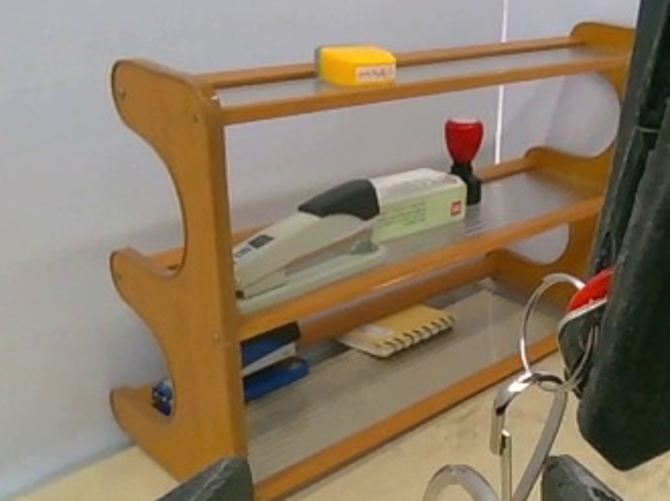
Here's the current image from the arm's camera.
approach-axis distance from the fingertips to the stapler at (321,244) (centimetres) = 35.4
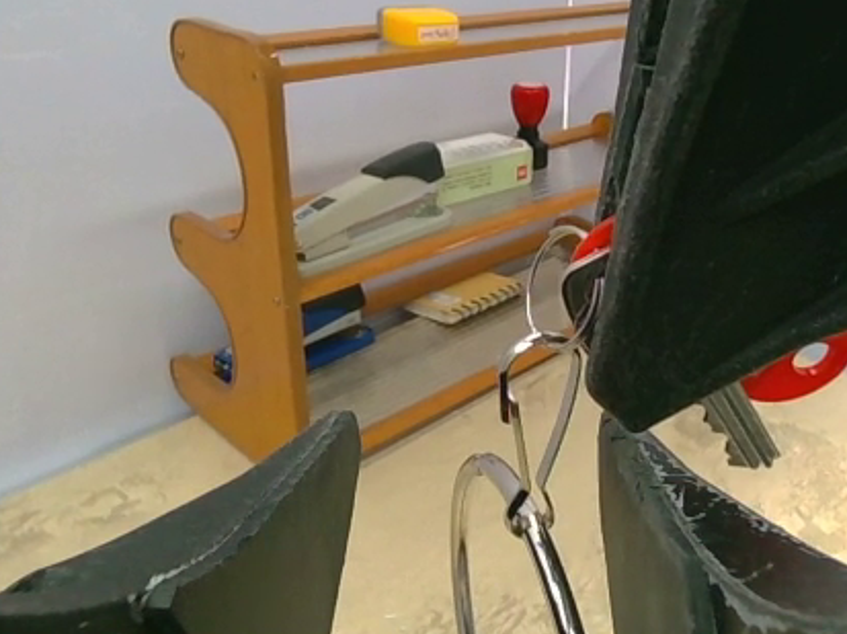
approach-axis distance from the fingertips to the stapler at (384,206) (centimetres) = 34.6
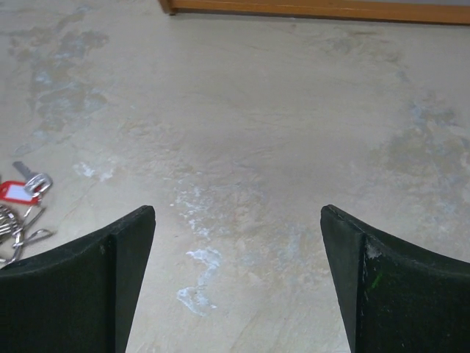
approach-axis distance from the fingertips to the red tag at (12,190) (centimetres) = 9.8
